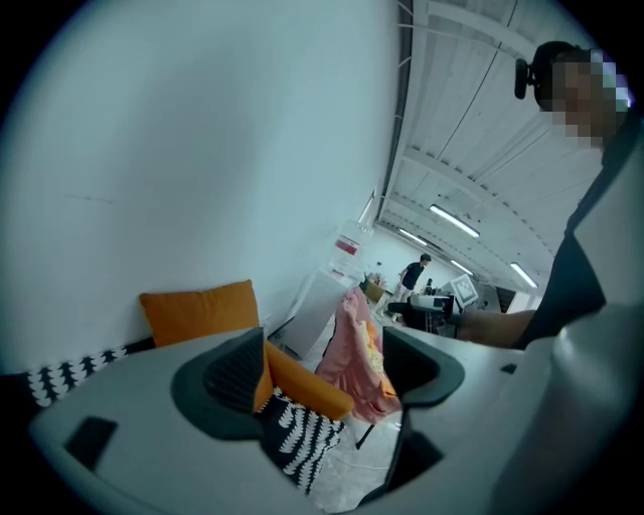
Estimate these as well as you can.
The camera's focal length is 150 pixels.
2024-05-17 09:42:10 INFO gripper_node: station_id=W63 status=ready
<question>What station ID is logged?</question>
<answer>The logged station ID is W63.</answer>
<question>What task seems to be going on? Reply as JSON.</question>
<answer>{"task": "unclear, possibly handling the pink cloth or cushions", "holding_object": false}</answer>
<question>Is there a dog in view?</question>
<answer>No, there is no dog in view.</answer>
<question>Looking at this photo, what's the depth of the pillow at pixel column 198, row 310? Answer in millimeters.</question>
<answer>~332 millimeters</answer>
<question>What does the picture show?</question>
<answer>A fisheye view past dark gripper fingers shows a white-walled room with orange and black-and-white patterned soft furnishings, a pink cloth, and people on the right.</answer>
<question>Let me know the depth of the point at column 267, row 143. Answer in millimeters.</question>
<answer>~367 millimeters</answer>
